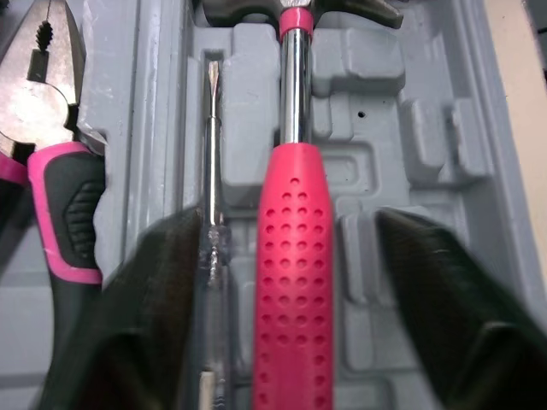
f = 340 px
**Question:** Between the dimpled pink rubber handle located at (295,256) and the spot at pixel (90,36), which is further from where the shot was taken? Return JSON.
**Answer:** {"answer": "spot at pixel (90,36)"}

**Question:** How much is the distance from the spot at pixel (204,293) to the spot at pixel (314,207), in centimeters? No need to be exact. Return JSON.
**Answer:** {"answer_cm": 4}

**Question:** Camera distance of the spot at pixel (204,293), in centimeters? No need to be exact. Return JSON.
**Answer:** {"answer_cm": 10}

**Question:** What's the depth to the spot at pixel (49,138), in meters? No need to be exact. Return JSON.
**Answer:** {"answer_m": 0.11}

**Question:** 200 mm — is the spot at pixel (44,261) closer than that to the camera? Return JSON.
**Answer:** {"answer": true}

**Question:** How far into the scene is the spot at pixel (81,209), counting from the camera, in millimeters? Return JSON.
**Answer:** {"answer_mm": 103}

